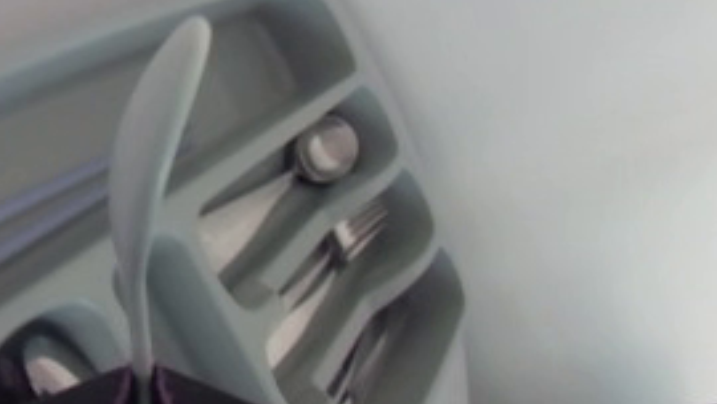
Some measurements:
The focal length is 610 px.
What is the distance between the camera and the spot at (290, 187)? Use a full sentence.

The spot at (290, 187) has a depth from the camera of 39.4 cm.

Estimate depth: the spot at (67, 176). Use a full sentence.

Seen from the camera, the spot at (67, 176) lies at a depth of 24.5 cm.

From this vantage point, how far off is the spot at (11, 248)? Use a full sentence.

The photo places the spot at (11, 248) at a depth of 20.8 cm.

Tell me the distance from the viewpoint to the spot at (474, 6). Use a full sentence.

From the look of it, the spot at (474, 6) is 58.8 cm from the camera.

